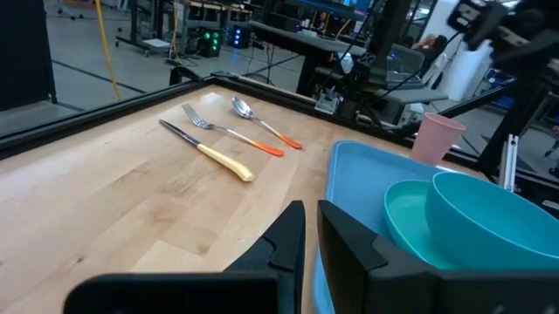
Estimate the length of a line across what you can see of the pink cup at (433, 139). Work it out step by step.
Actual size ~ 7.6 cm
Opposite edges: (418, 133), (451, 146)
Size in the image = sqrt((451 - 418)**2 + (146 - 133)**2) = 35 px
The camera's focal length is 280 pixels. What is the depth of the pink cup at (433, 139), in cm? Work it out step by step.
Depth = focal length * actual size / size in the image = 280 * 7.6 / 35 = 60.8 cm
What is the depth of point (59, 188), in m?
0.312
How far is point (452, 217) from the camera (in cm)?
32.9
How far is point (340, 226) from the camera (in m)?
0.081
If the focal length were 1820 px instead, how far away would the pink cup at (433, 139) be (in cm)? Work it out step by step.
Depth = focal length * actual size / size in the image = 1820 * 7.6 / 35 = 395.2 cm
